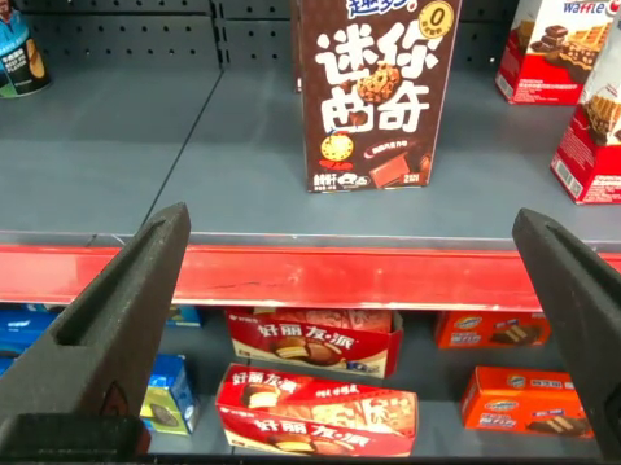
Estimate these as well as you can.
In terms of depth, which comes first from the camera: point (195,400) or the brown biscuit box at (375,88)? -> The brown biscuit box at (375,88).
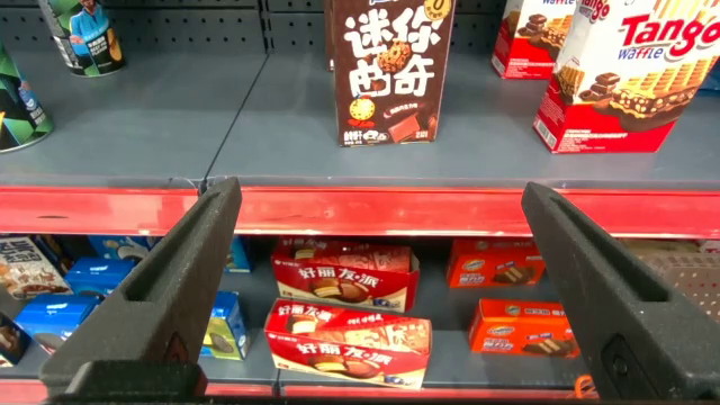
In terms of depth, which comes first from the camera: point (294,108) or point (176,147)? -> Point (176,147).
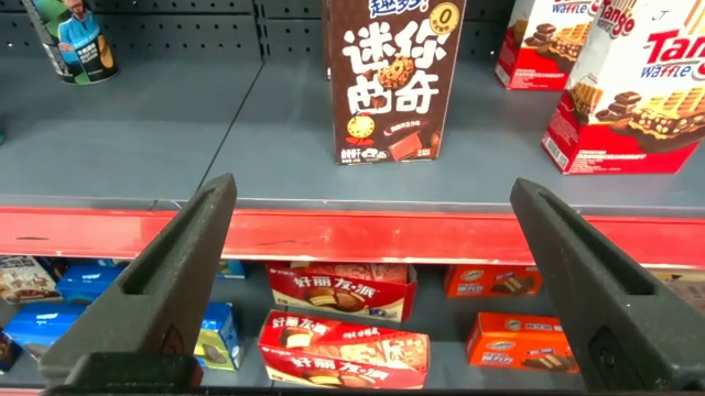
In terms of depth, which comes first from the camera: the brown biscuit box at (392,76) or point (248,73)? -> The brown biscuit box at (392,76).
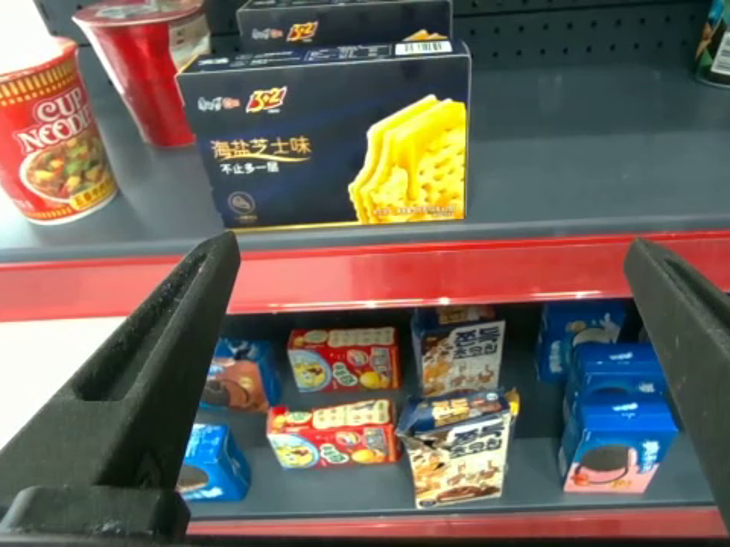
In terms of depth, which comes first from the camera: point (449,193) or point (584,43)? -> Point (449,193).
